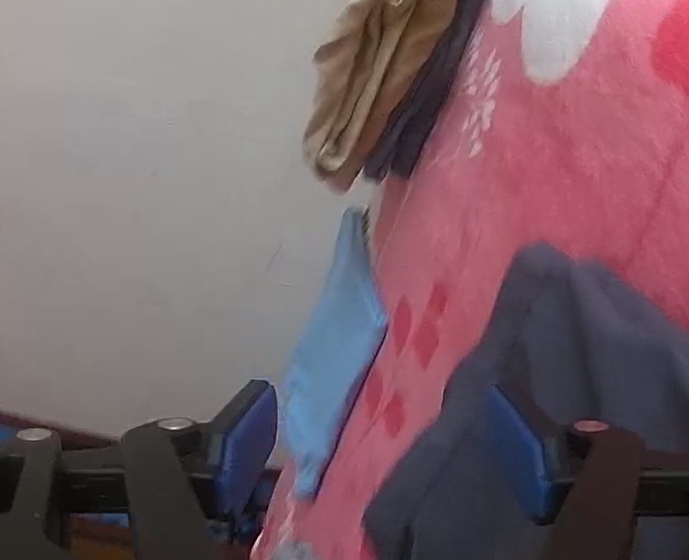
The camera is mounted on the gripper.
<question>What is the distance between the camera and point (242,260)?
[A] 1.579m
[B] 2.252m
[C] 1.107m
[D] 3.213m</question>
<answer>A</answer>
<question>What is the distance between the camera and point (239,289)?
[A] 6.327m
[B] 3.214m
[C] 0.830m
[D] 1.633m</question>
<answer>D</answer>
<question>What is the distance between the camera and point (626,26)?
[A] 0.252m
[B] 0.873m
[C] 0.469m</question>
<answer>A</answer>
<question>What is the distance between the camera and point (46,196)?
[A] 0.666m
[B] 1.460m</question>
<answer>B</answer>
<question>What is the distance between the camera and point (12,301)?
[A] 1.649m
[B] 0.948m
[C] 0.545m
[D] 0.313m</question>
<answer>A</answer>
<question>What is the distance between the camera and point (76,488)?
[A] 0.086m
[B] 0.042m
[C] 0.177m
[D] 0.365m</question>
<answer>A</answer>
